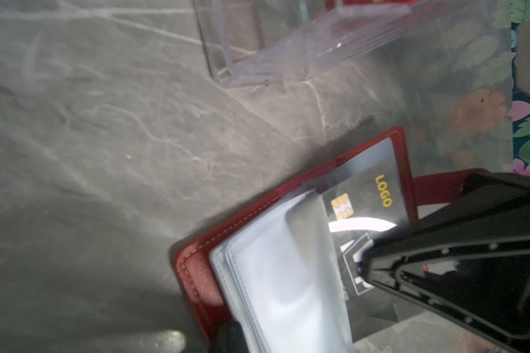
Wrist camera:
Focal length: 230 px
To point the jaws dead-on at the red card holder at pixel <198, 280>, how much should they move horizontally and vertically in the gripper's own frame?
left by 0.012 metres, up by 0.021 metres
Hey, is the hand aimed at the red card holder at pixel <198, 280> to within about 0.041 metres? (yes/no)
yes
